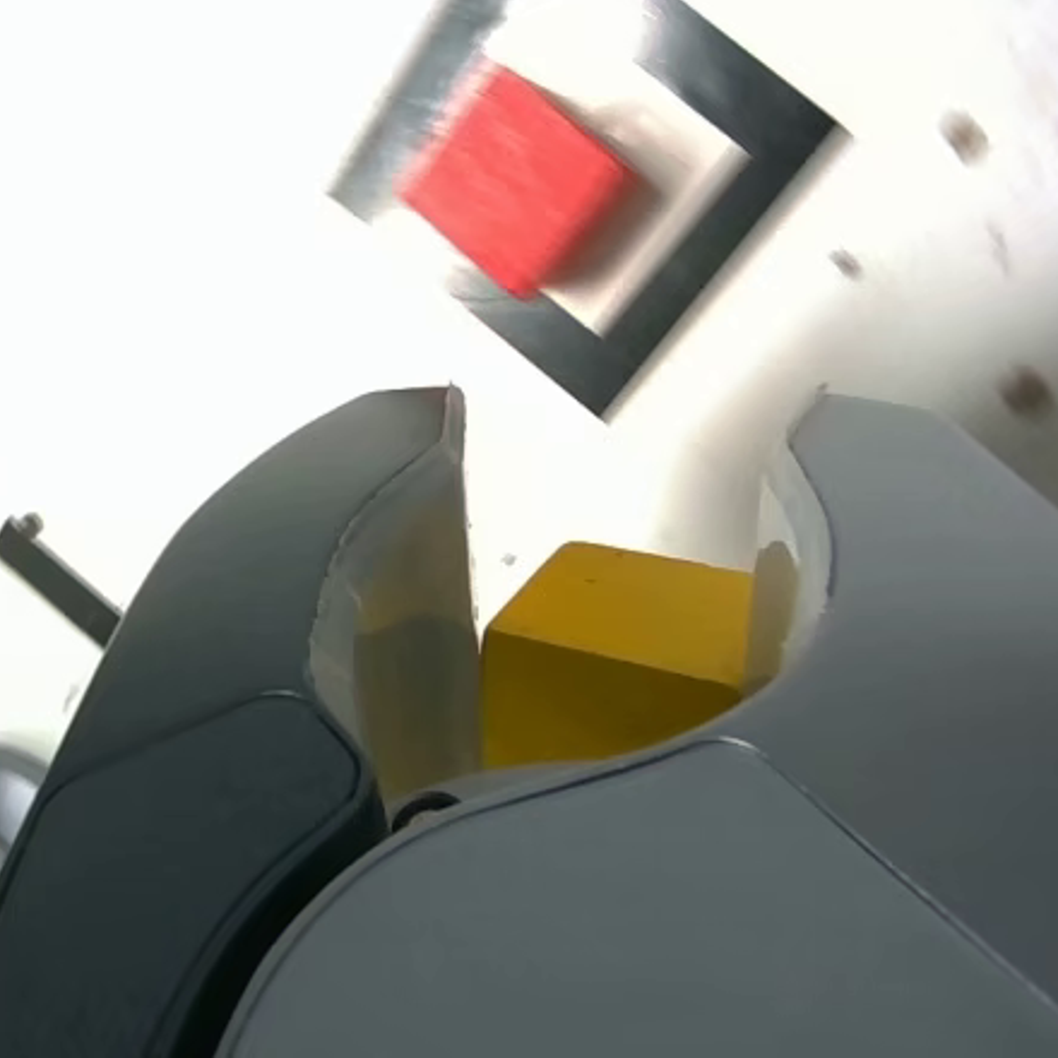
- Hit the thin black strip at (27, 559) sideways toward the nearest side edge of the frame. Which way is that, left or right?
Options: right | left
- left
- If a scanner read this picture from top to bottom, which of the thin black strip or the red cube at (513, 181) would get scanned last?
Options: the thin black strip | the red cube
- the thin black strip
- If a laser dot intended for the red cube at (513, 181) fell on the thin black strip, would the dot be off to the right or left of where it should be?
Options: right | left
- left
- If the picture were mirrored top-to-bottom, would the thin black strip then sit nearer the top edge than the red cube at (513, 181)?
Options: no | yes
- yes
